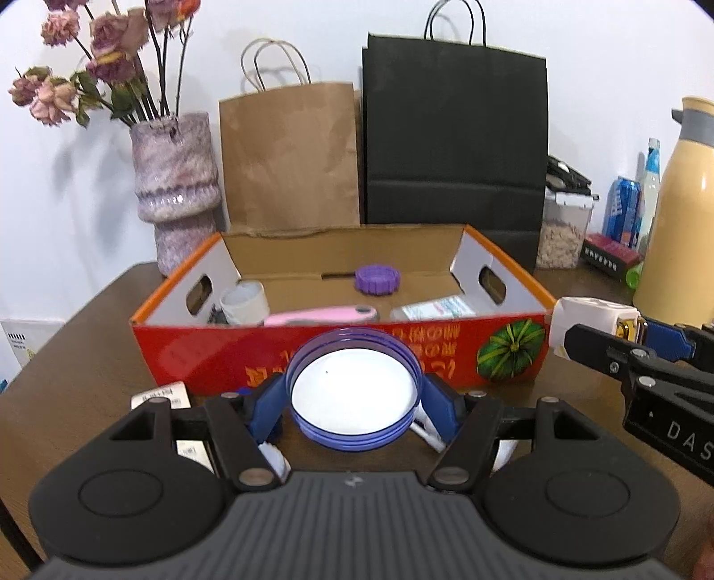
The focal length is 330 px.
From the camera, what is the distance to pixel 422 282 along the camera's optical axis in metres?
0.429

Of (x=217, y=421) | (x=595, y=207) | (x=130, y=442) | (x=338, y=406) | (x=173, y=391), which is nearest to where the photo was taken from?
(x=130, y=442)

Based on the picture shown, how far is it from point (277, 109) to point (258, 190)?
0.122 metres

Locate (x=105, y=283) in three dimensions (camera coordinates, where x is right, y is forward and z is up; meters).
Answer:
(-0.553, 0.586, 0.033)

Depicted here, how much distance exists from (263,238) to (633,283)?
0.583 metres

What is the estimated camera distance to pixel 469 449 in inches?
2.73

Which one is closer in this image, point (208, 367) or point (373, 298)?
point (208, 367)

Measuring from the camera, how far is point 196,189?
1.347ft

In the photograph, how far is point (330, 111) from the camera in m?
0.407

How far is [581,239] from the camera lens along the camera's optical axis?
0.447m

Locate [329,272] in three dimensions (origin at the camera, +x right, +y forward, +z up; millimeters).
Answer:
(-35, 444, 34)

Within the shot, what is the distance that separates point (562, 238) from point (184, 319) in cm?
52.7

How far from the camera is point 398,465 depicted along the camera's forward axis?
19.2 cm

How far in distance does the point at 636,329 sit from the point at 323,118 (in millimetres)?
431

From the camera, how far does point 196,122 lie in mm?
377

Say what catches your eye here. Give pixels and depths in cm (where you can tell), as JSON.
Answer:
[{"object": "black bag", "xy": [453, 138], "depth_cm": 38.1}, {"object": "white bottle", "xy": [430, 438]}, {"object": "small white carton", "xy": [435, 308], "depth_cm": 27.9}, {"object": "brown bag", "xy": [290, 156], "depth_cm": 42.9}, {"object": "remote control", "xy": [161, 403], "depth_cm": 8.5}, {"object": "red cardboard box", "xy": [214, 352], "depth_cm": 22.0}]

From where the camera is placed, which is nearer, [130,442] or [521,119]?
[130,442]

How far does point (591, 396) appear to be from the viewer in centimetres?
22.8
